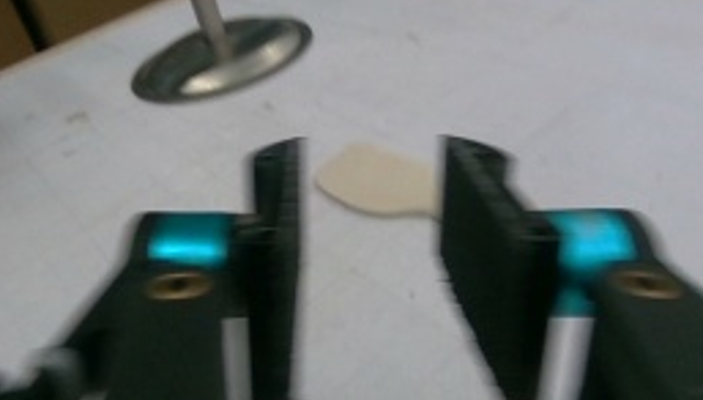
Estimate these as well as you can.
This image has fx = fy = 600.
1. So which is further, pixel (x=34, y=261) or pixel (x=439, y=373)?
Pixel (x=34, y=261)
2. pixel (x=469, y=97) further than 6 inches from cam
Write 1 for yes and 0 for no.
1
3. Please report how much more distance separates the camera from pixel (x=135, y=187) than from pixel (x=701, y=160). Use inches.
About 2.8 inches
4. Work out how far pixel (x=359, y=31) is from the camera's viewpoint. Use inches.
About 17.8 inches
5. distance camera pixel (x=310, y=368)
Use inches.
About 8.3 inches
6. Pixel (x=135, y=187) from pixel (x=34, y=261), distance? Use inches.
About 2.6 inches
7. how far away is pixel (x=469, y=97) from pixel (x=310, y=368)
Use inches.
About 7.6 inches
